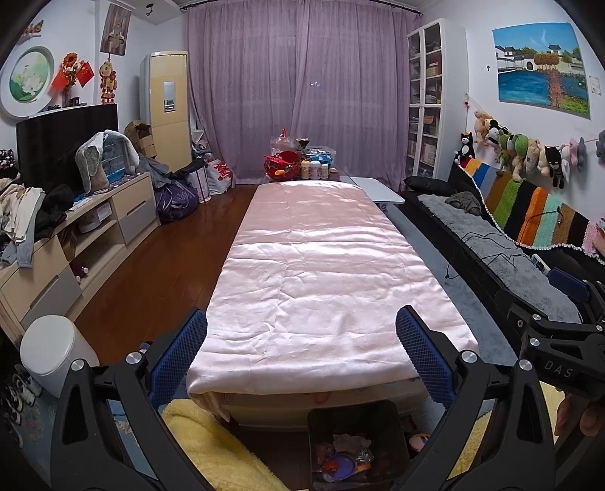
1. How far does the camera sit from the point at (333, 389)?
1.0 feet
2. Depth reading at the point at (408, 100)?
6.8 feet
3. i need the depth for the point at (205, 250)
4.5 feet
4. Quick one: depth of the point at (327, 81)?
6.7 feet
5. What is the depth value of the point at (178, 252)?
4.5 feet
